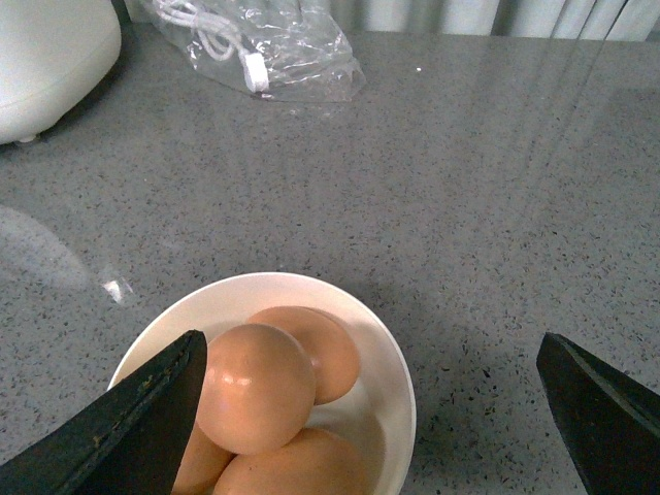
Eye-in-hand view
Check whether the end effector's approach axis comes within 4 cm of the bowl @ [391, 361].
No
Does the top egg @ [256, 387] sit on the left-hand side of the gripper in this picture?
Yes
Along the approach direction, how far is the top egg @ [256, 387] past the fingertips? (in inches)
0.5 in from the fingertips.
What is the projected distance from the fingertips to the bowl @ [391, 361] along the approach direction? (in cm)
4.7 cm ahead.
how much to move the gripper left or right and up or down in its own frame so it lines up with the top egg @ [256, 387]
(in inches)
It's 1.2 in to the left and 1.1 in down in the gripper's frame.
